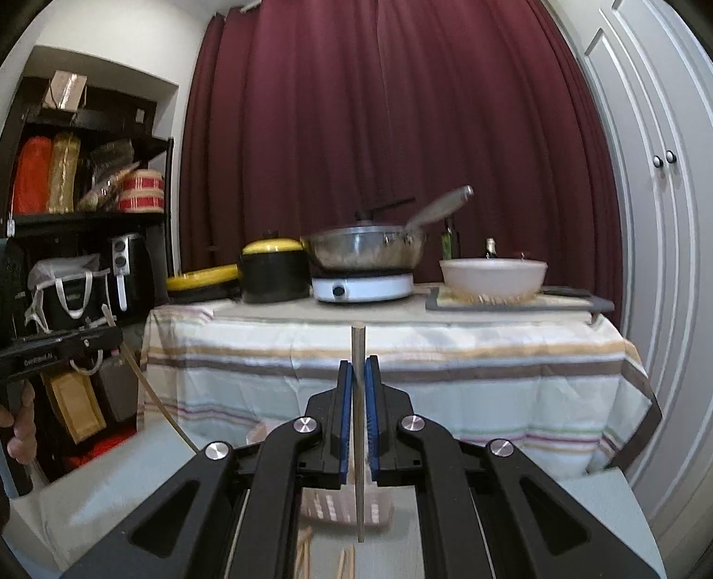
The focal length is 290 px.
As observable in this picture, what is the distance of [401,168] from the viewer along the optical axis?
35.69 inches

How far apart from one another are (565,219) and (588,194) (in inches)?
5.11

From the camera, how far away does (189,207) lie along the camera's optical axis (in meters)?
1.091

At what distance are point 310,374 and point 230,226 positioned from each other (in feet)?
2.910

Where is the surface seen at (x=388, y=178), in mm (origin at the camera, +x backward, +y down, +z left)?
(-941, -390, -110)

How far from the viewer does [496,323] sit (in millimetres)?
462

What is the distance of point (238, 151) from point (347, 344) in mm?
1051

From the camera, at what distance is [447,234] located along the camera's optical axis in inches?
31.55

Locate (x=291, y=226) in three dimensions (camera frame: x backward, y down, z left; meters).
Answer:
(-1.103, -0.251, 0.260)

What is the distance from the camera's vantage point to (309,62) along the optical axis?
929 millimetres

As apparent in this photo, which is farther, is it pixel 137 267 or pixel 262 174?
pixel 262 174

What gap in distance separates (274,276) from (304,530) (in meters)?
0.598

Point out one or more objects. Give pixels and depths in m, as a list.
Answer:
- pink perforated utensil basket (328, 504): 0.288 m
- white bowl (493, 274): 0.463 m

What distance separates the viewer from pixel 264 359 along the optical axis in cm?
54.4

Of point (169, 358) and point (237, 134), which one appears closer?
point (169, 358)

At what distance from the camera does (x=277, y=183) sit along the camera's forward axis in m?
1.060

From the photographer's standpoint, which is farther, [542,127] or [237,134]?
[237,134]

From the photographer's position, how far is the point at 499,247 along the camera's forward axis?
85.9cm
